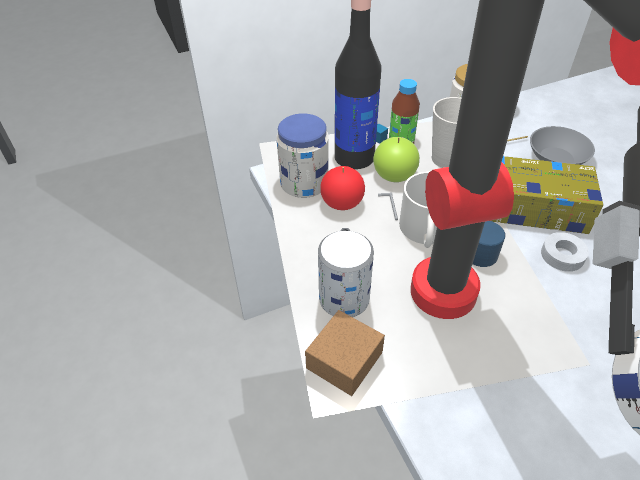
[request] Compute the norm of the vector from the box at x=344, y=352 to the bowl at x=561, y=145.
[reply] That's roughly 64 cm.
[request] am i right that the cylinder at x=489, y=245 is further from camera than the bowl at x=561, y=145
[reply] No
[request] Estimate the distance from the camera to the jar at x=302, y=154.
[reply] Maybe 87 cm.
